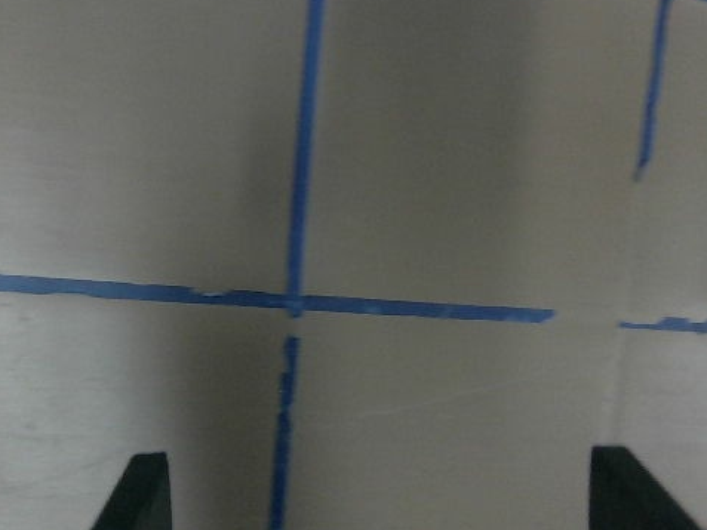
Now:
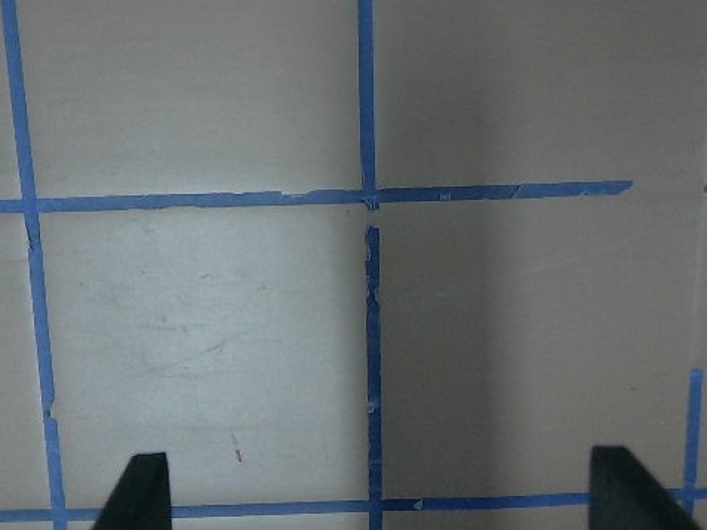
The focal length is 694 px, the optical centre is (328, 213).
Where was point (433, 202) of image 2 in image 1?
[359, 314]
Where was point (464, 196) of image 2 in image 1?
[392, 311]
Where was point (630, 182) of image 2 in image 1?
[552, 312]
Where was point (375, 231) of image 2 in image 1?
[295, 341]
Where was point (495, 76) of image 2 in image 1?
[437, 189]
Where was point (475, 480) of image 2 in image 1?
out of view
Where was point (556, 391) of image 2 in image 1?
[461, 525]
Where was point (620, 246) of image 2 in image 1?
[538, 375]
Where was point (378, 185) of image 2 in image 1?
[303, 291]
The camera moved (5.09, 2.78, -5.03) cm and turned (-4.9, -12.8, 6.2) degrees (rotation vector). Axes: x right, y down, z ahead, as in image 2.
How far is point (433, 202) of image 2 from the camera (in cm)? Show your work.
Same point in image 1: (359, 314)
Lens distortion: small
With the camera's turn undone = (359, 314) rotated by (4.9, 12.8, -6.2) degrees = (525, 244)
Shift in x = 525 − 433 = 92 px
Pixels from centre = 525 − 328 = 197 px
Depth = (focal length × move right − pixels from centre × move ahead) / shift = (694 × 5.09 − 197 × (-5.03)) / 92 = (3532.46 − (-990.91)) / 92 = 4523.37 / 92 = 49.2 cm
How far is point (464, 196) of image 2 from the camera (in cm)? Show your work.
Same point in image 1: (392, 311)
Lens distortion: small
With the camera's turn undone = (392, 311) rotated by (4.9, 12.8, -6.2) degrees = (561, 238)
Shift in x = 561 − 464 = 97 px
Pixels from centre = 561 − 328 = 233 px
Depth = (focal length × move right − pixels from centre × move ahead) / shift = (694 × 5.09 − 233 × (-5.03)) / 97 = (3532.46 − (-1171.99)) / 97 = 4704.45 / 97 = 48.5 cm
